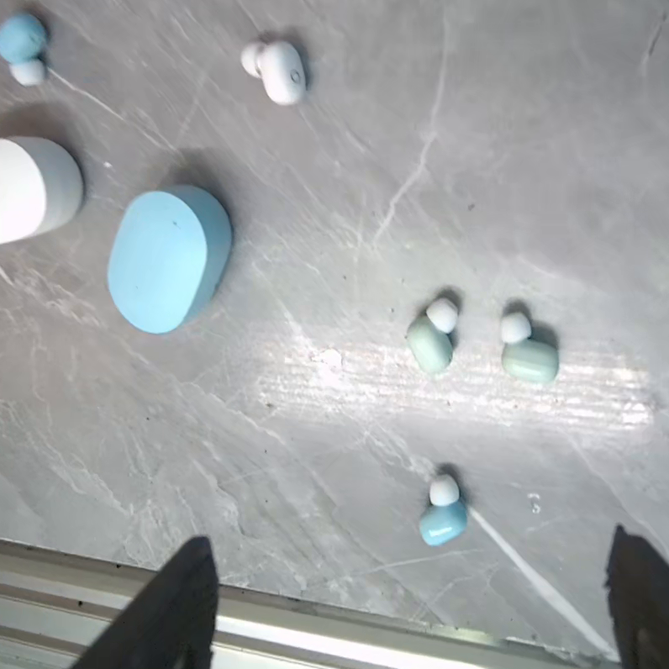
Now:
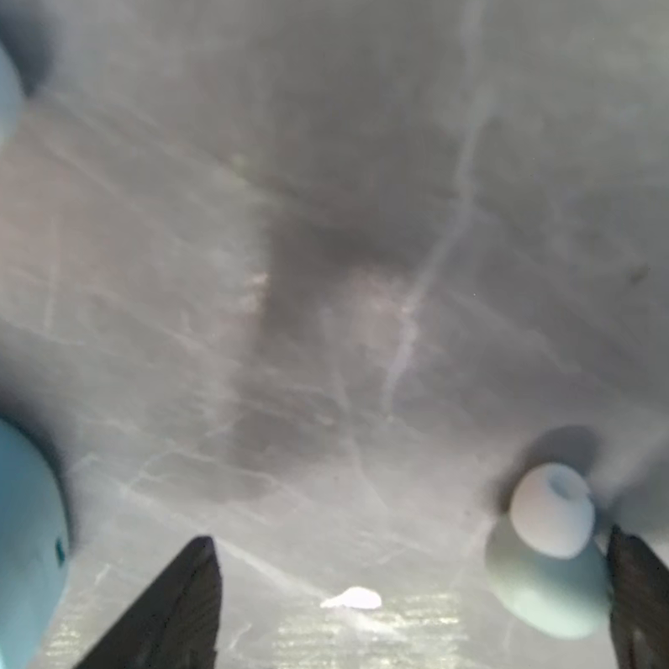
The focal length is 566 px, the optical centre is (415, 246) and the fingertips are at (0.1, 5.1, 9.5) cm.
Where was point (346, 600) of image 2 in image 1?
[326, 357]
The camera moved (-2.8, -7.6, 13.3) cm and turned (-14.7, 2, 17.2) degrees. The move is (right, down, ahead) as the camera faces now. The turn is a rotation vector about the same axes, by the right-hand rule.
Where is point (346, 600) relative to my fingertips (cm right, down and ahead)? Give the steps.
In image 1: (326, 357)
Lens distortion: small
Corrected for the turn = (326, 357) rotated by (14.7, -2, -17.2) degrees = (323, 237)
Disparity in y = 237 − 600 = -363 px
Pixels from centre = 237 − 246 = -9 px
Depth = (focal length × move down − pixels from centre × move ahead) ÷ disparity = (566 × (-7.6) − (-9) × 13.3) ÷ (-363) = (-4301.6 − (-119.7)) ÷ (-363) = -4181.9 ÷ (-363) = 11.5 cm
Right of the camera ≈ -1.4 cm
Down from the camera ≈ 6.7 cm
From the fingertips = (right, down, depth) − fingertips = (-1.4, 6.7, 11.5) − (0.1, 5.1, 9.5) = (-1.5, 1.6, 2.0) cm
If I closed now, would that point be between the fingertips? no
